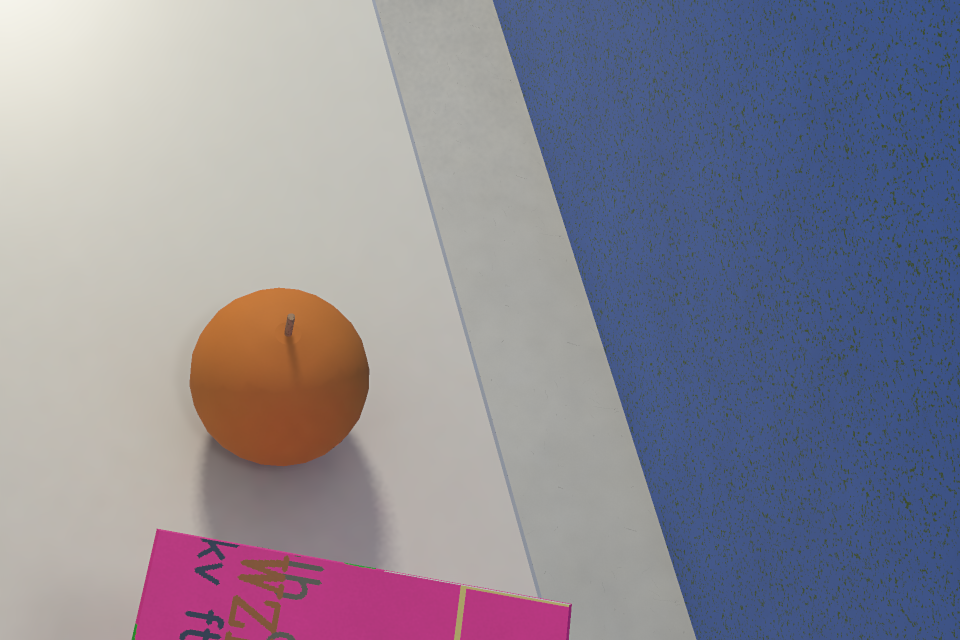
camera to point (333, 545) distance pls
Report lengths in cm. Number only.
64.6
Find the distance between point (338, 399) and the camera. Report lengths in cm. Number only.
62.6
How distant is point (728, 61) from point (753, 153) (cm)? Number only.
6.3
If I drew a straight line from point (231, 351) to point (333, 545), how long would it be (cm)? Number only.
7.7
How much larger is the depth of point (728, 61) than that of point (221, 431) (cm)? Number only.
56.0
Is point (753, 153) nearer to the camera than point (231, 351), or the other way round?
point (231, 351)
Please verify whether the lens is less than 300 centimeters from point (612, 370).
yes
